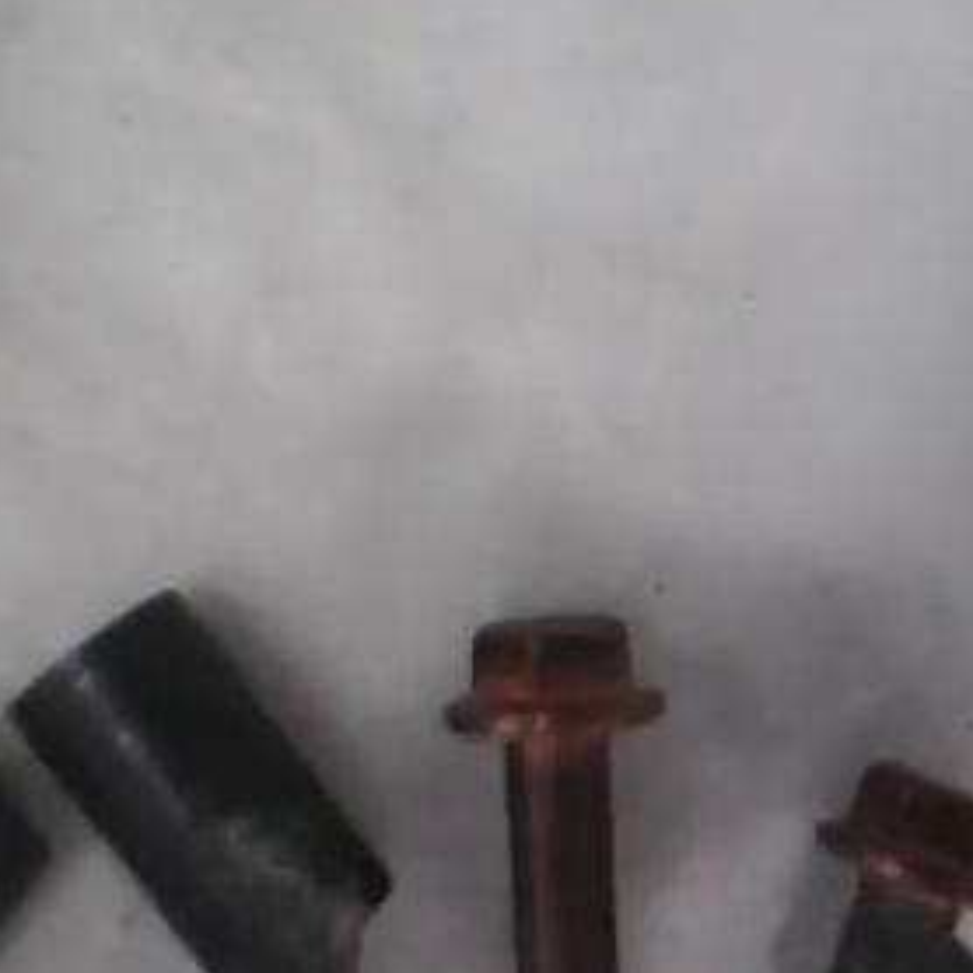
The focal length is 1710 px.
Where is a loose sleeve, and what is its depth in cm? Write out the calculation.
Pixel: (176, 743)
Edges: (130, 869), (292, 741)
Size in pixels = √((292 - 130)² + (869 - 741)²) = 206 px
True size ≈ 1.8 cm
Distance = focal length · true size / size in pixels = 1710 · 1.8 / 206 = 14.9 cm
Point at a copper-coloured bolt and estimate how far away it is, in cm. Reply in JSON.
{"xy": [561, 838], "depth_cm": 15.8}
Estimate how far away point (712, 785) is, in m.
0.172
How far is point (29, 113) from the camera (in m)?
0.166
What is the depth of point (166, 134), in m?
0.168
